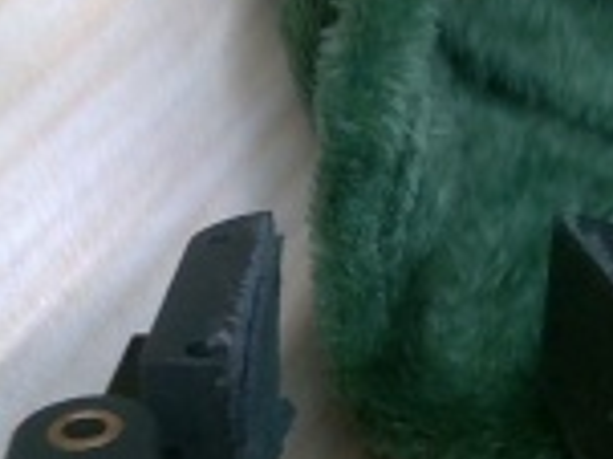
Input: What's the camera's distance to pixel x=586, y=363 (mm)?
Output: Around 89 mm.
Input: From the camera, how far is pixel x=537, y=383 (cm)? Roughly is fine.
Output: Around 11 cm.
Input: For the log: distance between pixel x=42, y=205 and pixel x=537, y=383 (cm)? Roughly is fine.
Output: Around 7 cm.
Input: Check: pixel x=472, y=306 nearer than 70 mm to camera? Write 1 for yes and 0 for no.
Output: 0
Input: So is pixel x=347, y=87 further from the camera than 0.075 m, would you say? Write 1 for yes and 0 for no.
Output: 1
